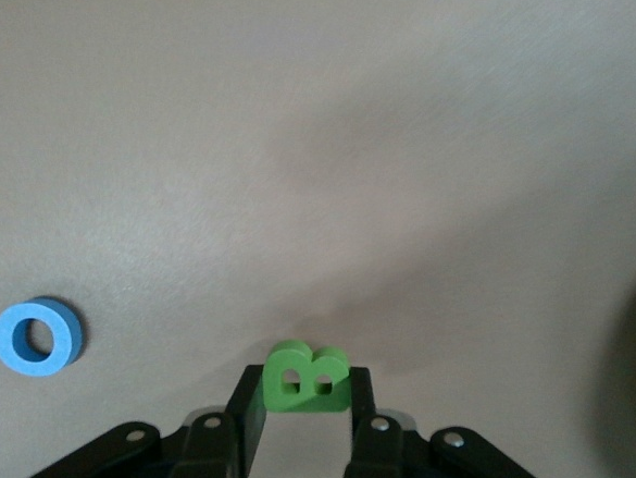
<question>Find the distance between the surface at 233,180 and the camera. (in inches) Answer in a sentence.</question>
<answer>I'd say 6.4 in.</answer>
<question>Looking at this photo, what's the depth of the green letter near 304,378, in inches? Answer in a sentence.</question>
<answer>The camera is 6.0 in from the green letter near 304,378.</answer>
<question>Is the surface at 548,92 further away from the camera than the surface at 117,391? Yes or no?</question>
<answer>No.</answer>
